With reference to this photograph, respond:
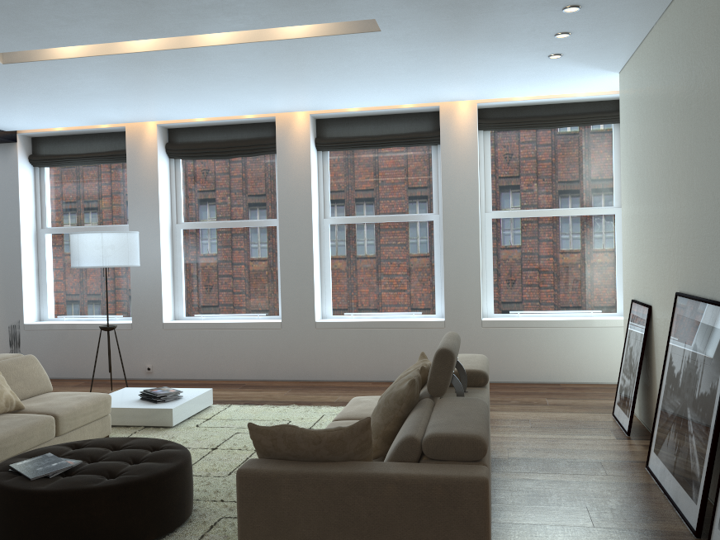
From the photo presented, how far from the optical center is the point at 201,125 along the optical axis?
28.5 feet

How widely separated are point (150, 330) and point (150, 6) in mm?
4868

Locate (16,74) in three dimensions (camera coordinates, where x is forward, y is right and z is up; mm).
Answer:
(6015, -2858, 1623)

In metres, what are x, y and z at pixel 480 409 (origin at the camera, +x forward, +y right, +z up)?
(3.47, 0.57, -0.66)

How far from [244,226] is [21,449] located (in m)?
4.45

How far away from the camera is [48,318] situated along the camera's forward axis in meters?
9.18

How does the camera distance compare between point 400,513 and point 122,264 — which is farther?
point 122,264

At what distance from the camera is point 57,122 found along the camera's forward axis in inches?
322

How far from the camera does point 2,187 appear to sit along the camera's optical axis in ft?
29.1

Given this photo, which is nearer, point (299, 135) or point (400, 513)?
point (400, 513)

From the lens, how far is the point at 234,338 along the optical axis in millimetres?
8402

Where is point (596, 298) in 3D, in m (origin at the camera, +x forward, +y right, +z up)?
(8.02, 2.57, -0.31)

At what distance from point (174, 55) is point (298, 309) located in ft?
11.4

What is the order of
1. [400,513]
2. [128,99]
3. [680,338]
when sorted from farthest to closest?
1. [128,99]
2. [680,338]
3. [400,513]

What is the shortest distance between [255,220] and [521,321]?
10.8 ft

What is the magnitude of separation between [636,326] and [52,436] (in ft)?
14.7

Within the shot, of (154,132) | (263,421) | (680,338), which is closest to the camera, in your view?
(680,338)

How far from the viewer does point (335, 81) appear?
6.62m

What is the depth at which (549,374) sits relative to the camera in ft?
25.6

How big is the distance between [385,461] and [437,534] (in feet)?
1.17

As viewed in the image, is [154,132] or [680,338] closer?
[680,338]

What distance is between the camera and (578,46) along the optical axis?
5734 millimetres

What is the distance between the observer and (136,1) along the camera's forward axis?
439cm
